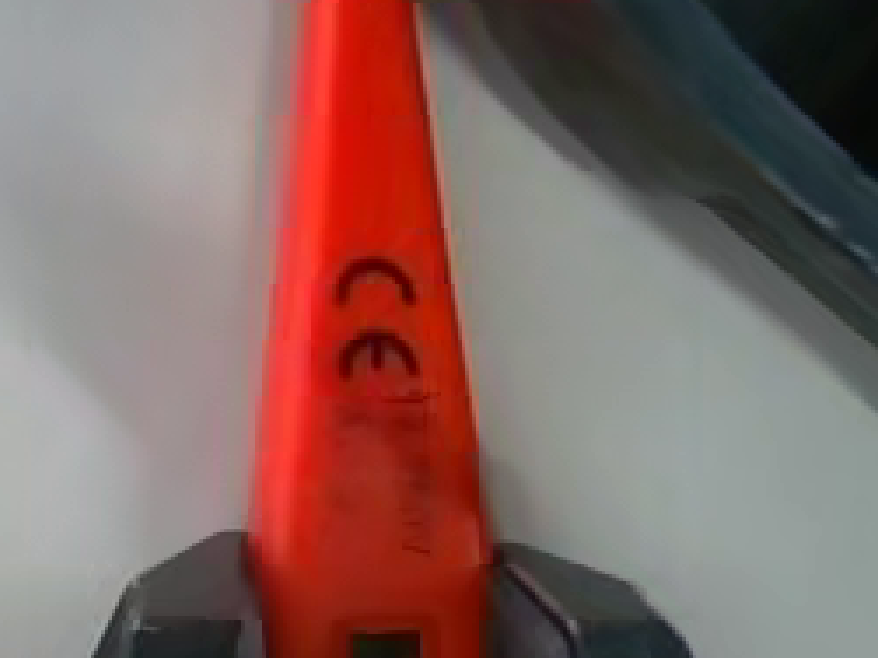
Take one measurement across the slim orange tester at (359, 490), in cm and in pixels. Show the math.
Physical size ~ 1.5 cm
Edges: (255, 494), (482, 486)
Size in the image = sqrt((482 - 255)**2 + (494 - 486)**2) = 227 px
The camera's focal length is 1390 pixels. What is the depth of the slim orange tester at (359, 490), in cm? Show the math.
Depth = focal length * physical size / size in the image = 1390 * 1.5 / 227 = 9.2 cm
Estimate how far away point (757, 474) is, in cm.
9.8
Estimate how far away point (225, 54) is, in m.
0.093
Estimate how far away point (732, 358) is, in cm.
9.8
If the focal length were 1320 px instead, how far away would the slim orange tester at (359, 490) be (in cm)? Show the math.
Depth = focal length * physical size / size in the image = 1320 * 1.5 / 227 = 8.7 cm
